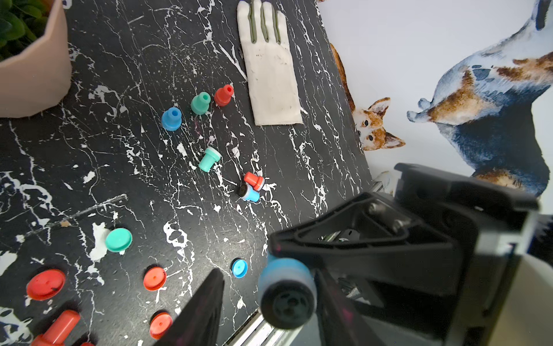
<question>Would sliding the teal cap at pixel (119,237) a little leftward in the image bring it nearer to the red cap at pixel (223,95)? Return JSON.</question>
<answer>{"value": "no"}</answer>
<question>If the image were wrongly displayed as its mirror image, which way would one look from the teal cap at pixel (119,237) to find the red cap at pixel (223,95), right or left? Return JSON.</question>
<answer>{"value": "left"}</answer>
